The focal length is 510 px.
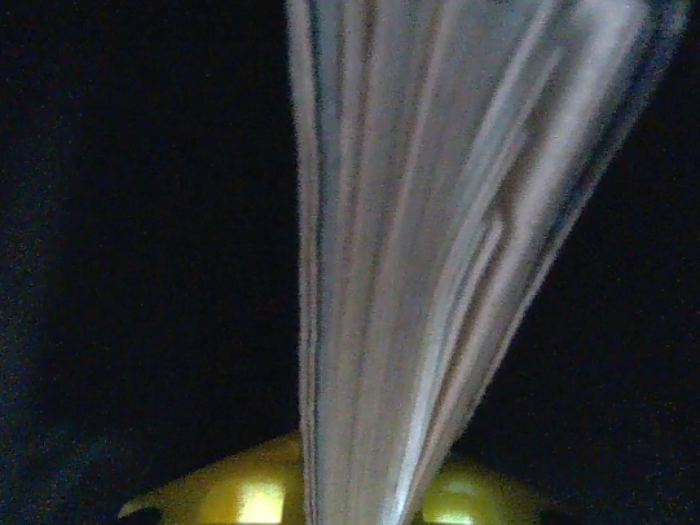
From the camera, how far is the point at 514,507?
6.6 centimetres

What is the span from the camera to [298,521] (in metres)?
0.061

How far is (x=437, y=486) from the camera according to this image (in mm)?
71

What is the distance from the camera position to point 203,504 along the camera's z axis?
0.068 metres

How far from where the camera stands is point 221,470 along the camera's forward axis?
74mm

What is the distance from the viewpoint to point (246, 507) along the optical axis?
0.229 feet

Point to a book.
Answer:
[449, 221]
